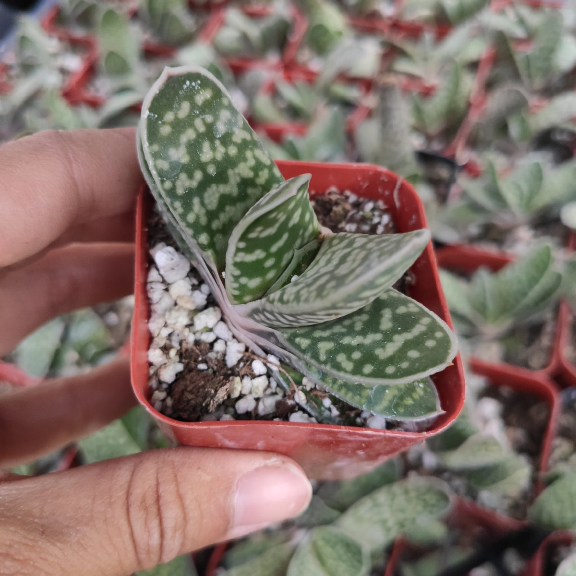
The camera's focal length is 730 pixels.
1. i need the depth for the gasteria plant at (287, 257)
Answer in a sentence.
The camera is 13.9 cm from the gasteria plant at (287, 257).
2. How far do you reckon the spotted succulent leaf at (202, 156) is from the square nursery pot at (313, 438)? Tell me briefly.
About 5.8 cm apart.
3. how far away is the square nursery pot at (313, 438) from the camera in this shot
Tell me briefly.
14.3 cm, roughly.
